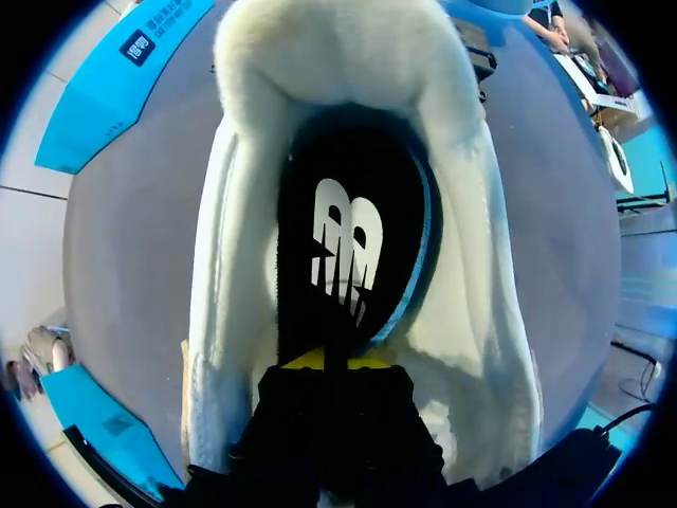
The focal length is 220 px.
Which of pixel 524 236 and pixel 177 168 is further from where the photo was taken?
pixel 177 168

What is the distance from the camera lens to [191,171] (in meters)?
0.144

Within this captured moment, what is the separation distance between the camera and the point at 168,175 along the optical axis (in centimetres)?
14.7

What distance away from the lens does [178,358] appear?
0.476 feet

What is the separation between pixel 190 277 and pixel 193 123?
0.141m

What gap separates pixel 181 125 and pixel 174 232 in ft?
0.357

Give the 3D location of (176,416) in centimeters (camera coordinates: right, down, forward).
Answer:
(-17.3, 16.9, 14.7)

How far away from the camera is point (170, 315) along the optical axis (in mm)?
145

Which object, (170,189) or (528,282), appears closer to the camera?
(528,282)

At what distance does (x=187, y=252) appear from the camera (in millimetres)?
144

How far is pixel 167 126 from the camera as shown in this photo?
15.0 centimetres

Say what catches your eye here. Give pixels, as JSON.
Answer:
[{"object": "black insole", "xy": [343, 249]}]

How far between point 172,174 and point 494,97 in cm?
29.4

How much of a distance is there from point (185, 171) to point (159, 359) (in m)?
0.174

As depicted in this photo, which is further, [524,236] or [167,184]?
[167,184]

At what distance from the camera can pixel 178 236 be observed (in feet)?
0.475

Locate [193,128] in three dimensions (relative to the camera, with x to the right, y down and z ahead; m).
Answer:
(-0.130, -0.118, 0.146)

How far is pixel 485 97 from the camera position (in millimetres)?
123
